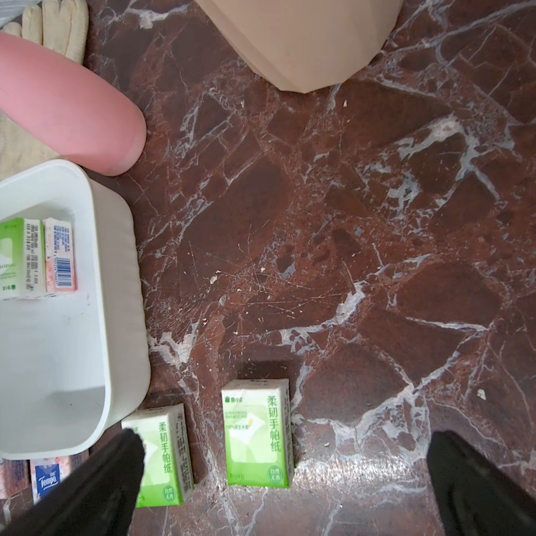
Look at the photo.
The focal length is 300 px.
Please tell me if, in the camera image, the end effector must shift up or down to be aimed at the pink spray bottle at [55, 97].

Up.

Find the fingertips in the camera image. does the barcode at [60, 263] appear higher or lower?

Higher.

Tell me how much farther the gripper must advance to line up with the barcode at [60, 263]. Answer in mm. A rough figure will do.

~228 millimetres.

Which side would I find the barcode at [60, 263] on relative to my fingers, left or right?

Left.

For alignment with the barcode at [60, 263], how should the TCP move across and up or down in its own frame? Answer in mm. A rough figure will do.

Left: 244 millimetres / down: 51 millimetres.

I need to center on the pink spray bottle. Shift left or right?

Left.

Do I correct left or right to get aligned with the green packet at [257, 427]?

Left.

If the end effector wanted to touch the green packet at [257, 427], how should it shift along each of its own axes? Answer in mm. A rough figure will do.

Left: 24 millimetres / down: 129 millimetres / forward: 104 millimetres.

